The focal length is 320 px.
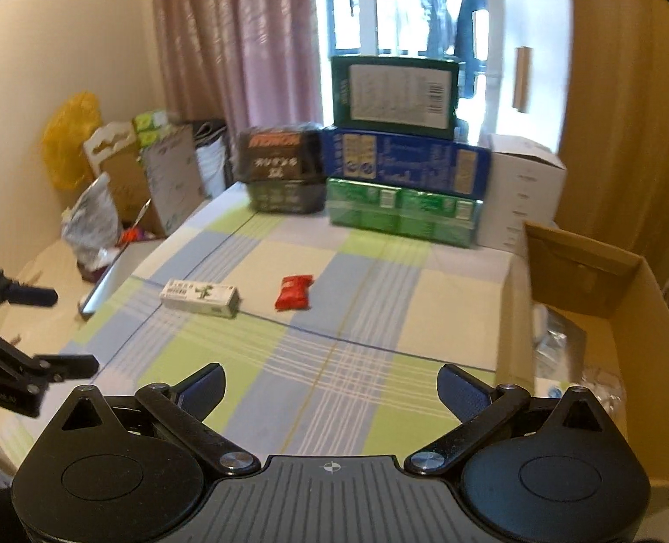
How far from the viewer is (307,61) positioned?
1324mm

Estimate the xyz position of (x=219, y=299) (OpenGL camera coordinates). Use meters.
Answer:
(-0.162, -0.039, -0.440)

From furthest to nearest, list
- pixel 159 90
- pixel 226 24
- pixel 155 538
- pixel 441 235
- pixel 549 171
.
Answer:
1. pixel 159 90
2. pixel 226 24
3. pixel 441 235
4. pixel 549 171
5. pixel 155 538

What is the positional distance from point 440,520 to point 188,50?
2.09 metres

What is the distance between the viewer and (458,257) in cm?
53.2

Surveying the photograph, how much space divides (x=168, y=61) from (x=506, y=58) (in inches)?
69.96

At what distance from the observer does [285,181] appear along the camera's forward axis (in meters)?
0.60

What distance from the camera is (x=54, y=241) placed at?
1.25 m

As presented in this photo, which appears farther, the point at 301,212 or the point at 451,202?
the point at 301,212

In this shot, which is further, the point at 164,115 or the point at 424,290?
the point at 164,115

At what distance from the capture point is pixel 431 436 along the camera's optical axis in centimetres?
29.9

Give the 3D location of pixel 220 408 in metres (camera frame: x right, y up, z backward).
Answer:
(-0.130, -0.155, -0.332)

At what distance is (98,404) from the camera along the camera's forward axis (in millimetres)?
62

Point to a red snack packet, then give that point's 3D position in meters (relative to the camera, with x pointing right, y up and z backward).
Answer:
[294, 293], at (-0.056, -0.031, -0.454)

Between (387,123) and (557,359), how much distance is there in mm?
408

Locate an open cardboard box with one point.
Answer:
(594,292)

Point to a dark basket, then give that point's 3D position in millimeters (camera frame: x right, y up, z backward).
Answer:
(285, 175), at (-93, 183, -594)

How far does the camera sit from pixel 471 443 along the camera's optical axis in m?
0.06

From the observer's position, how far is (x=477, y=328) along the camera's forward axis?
1.348 ft

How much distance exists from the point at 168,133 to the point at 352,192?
1.07 metres
